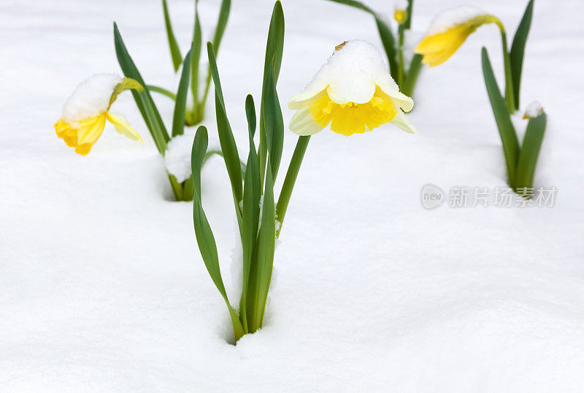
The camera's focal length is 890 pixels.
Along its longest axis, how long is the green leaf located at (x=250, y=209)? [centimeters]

13.2 cm.

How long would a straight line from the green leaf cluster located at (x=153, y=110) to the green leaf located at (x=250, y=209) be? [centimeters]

16.4 cm.

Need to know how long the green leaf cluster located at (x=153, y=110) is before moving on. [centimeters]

13.8 cm.

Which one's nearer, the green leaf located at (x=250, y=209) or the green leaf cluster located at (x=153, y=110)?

The green leaf.

